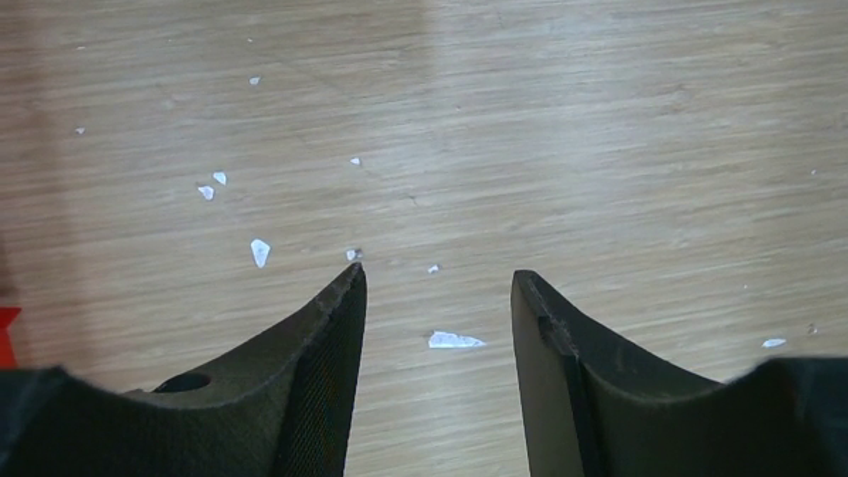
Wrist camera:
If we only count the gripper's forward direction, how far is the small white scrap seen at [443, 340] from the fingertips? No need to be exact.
7 cm
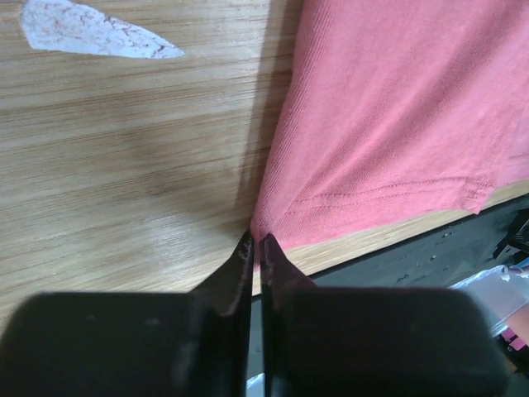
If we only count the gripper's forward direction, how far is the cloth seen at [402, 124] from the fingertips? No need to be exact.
3 cm
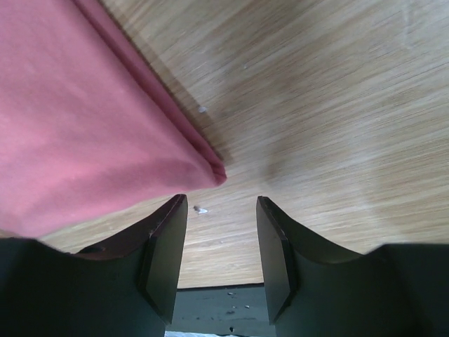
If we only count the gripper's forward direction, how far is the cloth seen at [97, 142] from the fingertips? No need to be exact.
3 cm
